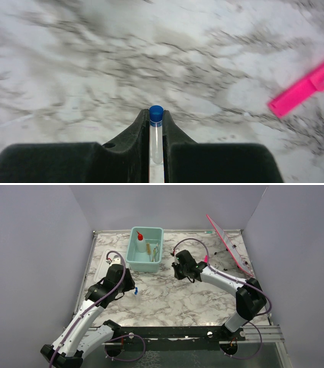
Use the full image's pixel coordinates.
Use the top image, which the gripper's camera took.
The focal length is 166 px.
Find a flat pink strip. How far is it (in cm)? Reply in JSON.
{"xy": [298, 93], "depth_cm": 20.7}
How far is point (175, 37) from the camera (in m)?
0.200
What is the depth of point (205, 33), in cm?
19.8
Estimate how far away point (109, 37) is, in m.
0.202
